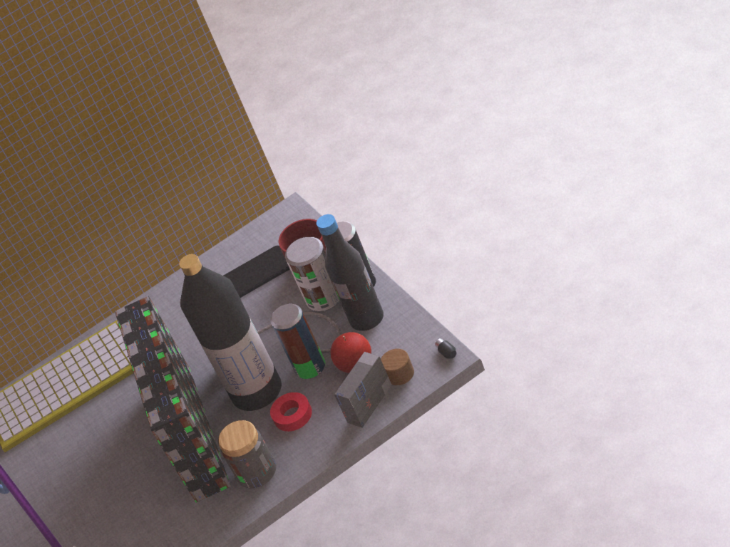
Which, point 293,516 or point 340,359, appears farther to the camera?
point 293,516

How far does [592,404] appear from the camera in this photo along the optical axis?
314.0cm

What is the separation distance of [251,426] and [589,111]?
1.750 m

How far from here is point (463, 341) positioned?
3.361 m

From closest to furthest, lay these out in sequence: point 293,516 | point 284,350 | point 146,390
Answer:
point 146,390 → point 284,350 → point 293,516

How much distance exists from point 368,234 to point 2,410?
1.292 m

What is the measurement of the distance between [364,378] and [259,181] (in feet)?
2.307

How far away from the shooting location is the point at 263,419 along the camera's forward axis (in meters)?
2.448

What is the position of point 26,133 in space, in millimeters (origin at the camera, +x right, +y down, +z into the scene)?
(-579, -240, 2601)

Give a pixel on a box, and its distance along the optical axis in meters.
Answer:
[363, 389], 2.354 meters

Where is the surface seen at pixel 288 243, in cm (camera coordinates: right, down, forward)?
(-13.3, -5.2, 264.5)

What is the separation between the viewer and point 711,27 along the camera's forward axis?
151.85 inches

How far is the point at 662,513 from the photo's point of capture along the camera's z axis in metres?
2.912

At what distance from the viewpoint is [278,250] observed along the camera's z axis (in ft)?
8.877

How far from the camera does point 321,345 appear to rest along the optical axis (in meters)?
2.526

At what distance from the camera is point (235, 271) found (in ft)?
8.854

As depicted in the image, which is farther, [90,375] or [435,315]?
[435,315]

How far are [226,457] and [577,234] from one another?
1.419 m
